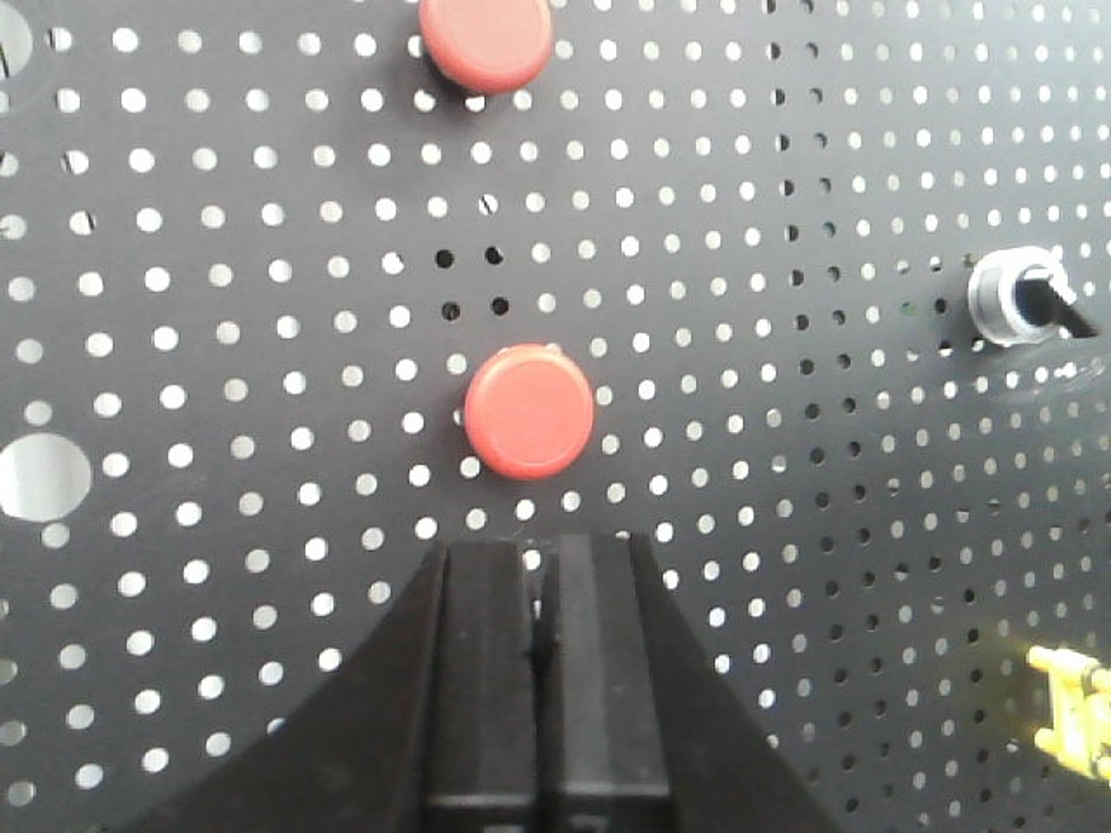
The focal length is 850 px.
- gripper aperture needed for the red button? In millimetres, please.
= 38
